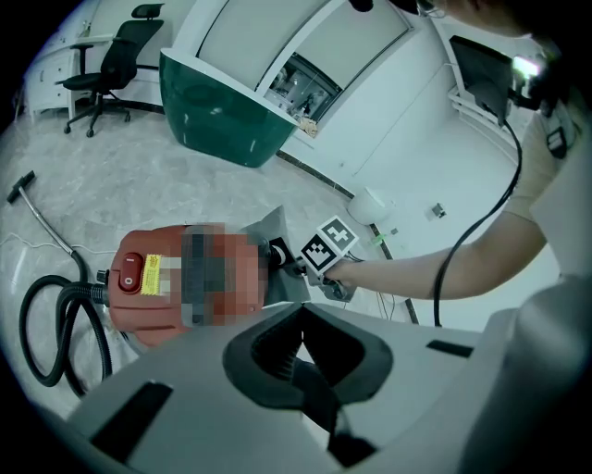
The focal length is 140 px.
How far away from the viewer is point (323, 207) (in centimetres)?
156.8

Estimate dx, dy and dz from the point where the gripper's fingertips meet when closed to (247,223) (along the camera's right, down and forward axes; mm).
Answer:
(-323, -133, 715)

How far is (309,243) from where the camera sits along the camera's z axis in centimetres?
24.6

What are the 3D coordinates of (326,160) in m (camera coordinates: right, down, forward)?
(0.383, -1.078, 1.829)

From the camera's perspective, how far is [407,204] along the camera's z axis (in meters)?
1.822

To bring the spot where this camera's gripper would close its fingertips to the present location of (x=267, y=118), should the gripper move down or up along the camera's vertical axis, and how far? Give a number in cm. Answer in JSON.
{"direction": "up", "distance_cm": 85.6}

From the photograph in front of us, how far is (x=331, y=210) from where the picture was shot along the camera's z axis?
1.658 metres

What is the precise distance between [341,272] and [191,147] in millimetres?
1324

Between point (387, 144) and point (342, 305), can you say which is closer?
point (342, 305)

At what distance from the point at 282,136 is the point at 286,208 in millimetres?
589

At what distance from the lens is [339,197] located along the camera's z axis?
2.153m

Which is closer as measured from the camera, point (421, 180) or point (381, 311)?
point (381, 311)

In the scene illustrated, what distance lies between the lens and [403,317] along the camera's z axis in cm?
140.6

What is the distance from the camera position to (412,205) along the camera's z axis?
5.788 ft

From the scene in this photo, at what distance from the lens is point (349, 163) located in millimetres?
1905

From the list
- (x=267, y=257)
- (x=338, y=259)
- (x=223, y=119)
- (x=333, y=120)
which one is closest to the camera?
(x=338, y=259)

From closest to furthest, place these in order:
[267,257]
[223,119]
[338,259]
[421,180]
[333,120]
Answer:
[338,259] → [267,257] → [223,119] → [333,120] → [421,180]

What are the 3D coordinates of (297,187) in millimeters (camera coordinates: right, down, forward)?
(-18, -534, 1475)

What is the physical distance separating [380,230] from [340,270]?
2251mm

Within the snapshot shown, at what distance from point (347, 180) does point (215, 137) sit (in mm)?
1973

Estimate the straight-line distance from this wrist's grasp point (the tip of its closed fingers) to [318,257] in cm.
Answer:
13.6

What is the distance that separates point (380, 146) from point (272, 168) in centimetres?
163.6

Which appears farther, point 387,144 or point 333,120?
point 387,144

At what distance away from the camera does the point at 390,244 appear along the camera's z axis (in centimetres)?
196.0

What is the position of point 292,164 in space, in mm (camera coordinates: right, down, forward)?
(-85, -979, 1774)

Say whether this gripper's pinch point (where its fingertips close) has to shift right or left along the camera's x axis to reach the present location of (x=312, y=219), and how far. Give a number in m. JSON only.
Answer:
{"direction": "right", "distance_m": 0.114}

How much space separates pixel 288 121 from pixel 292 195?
2.115 feet
